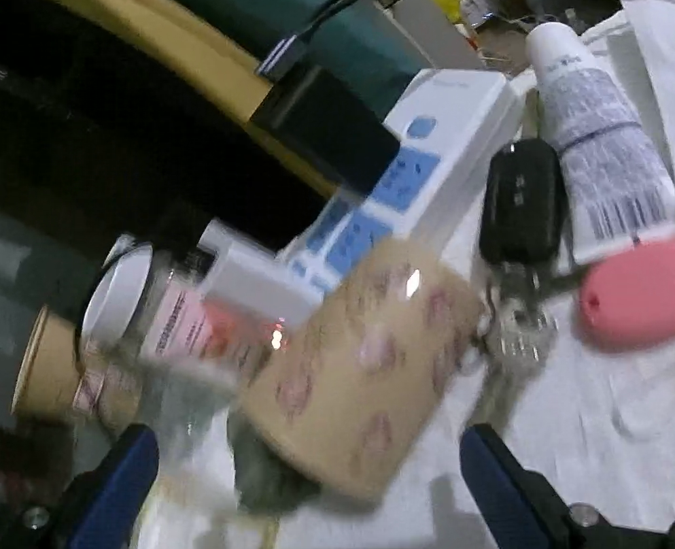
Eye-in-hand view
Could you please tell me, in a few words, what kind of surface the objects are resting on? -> A cluttered, white-covered surface
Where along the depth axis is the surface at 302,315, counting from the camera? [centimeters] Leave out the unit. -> 21.4
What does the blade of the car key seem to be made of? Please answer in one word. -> Metal
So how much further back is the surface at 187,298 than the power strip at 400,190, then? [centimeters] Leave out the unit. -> 3.5
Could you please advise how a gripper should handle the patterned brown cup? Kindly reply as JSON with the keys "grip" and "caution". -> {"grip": "Close gently around the sides of the cup", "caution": "Squeezing too hard could crush it"}
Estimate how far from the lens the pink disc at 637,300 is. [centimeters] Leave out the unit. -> 11.6
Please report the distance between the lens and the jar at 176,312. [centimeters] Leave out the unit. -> 23.2
